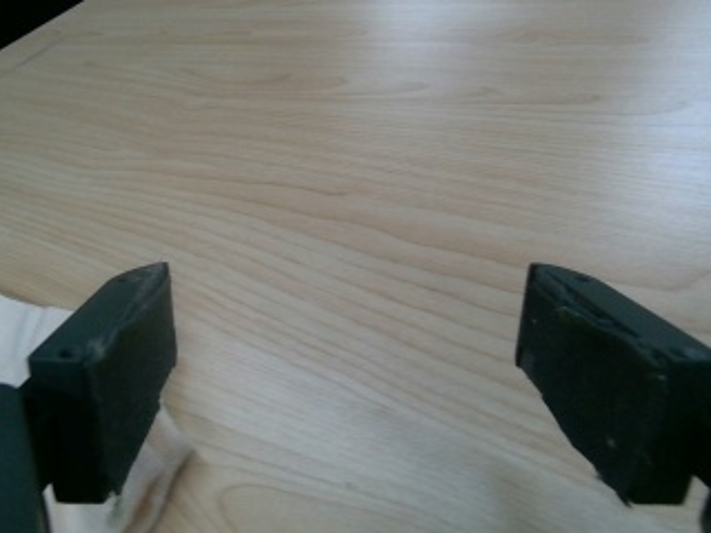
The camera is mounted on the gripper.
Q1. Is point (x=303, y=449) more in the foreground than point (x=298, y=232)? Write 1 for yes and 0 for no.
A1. 1

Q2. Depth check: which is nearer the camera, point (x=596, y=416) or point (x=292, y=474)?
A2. point (x=596, y=416)

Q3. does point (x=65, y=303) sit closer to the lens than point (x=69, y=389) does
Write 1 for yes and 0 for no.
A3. 0

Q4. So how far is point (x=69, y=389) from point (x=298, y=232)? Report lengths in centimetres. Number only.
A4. 15

